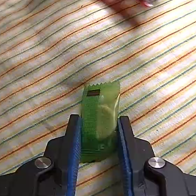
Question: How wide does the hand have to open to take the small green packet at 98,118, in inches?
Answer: 0.7 inches

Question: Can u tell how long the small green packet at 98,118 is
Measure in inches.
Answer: 1.8 inches

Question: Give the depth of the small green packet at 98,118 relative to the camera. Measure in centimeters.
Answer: 11.3 centimeters

